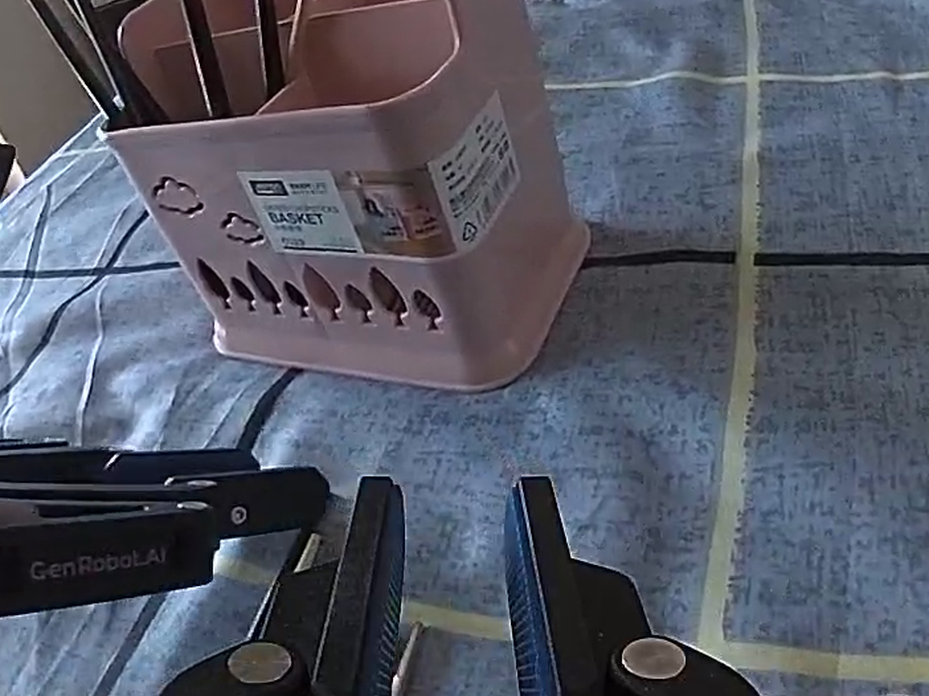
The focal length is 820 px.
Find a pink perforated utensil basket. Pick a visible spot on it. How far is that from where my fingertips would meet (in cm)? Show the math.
Where the fingertips would meet: pixel (454, 526), depth ≈ 12.9 cm
Pink perforated utensil basket: pixel (389, 228), depth ≈ 24.6 cm
Forward = object depth − fingertip depth = 24.6 − 12.9 = 11.7 cm
Right of the fingertips ≈ -1.9 cm
Down from the fingertips ≈ -5.9 cm
Distance = √(forward² + right² + down²) = √(11.7² + (-1.9)² + (-5.9)²) = 13.2 cm
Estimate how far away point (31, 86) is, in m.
1.377
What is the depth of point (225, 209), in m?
0.275
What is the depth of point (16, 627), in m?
0.242
